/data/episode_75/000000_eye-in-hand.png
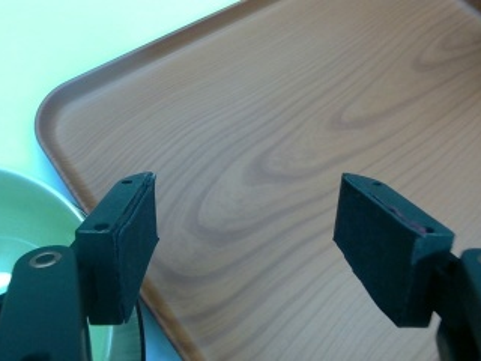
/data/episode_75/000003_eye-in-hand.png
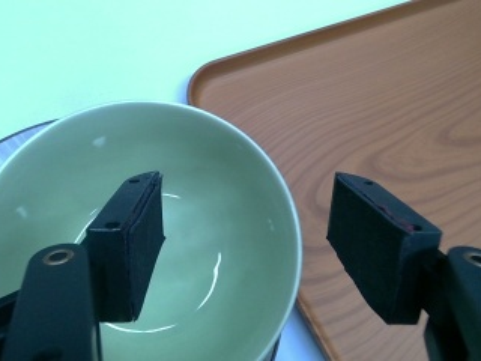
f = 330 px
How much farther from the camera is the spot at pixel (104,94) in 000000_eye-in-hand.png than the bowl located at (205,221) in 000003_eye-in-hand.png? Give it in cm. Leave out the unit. 3.3
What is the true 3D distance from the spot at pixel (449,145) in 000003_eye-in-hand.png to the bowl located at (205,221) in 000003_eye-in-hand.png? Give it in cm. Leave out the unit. 20.1
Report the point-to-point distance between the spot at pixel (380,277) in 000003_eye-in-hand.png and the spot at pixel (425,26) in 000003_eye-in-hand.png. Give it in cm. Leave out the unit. 31.4
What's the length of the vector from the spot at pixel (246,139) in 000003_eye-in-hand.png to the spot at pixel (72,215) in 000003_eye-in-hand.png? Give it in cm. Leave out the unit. 9.5
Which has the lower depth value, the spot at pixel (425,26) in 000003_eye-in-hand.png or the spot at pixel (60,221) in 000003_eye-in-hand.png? spot at pixel (60,221) in 000003_eye-in-hand.png
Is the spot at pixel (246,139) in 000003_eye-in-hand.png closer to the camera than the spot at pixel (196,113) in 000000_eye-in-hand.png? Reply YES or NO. YES.
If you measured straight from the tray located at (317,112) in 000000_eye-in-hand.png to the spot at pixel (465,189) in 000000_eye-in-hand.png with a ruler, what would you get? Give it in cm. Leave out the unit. 11.3
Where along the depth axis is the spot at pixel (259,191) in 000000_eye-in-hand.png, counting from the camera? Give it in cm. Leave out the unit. 20.4
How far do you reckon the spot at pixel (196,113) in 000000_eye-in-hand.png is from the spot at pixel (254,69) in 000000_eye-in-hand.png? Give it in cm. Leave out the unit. 6.0
